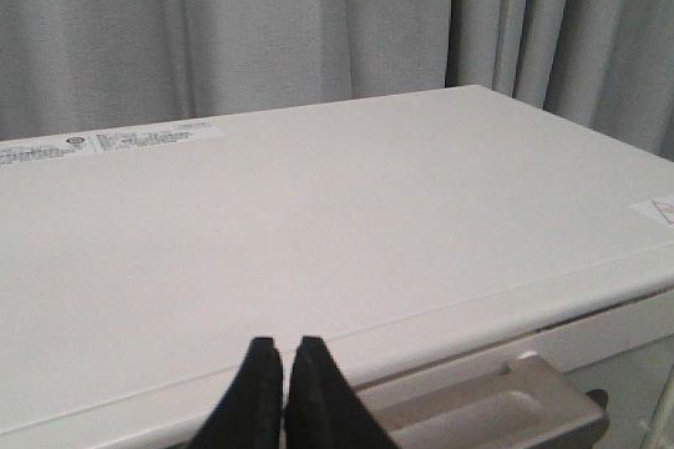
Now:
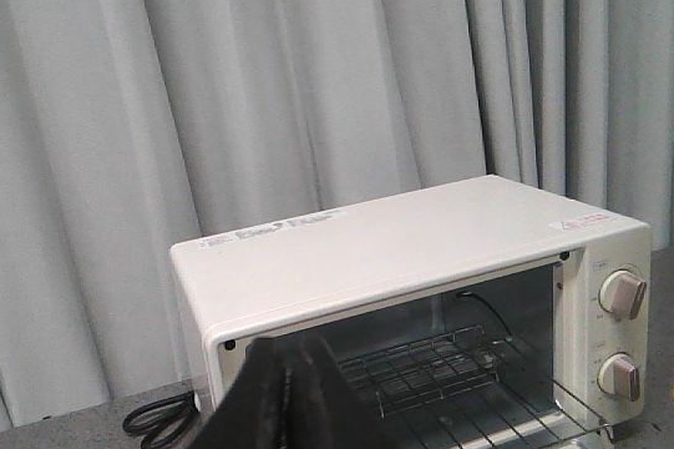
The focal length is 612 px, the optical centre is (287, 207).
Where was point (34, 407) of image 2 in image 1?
out of view
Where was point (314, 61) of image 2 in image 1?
out of view
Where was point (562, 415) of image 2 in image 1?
out of view
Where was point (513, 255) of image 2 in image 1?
[595, 287]
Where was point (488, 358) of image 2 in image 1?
hidden
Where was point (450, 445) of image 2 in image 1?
out of view
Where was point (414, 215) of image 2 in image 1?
[351, 149]
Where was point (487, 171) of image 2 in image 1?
[446, 80]
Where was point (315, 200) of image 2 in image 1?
[181, 96]
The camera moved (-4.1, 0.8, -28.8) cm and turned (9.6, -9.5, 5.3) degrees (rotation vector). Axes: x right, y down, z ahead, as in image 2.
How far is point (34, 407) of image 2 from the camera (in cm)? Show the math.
Match in image 1: out of view, so can't triangulate
Depth ≈ 68.1 cm
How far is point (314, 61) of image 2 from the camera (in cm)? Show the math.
Match in image 1: out of view, so can't triangulate
Depth ≈ 70.3 cm
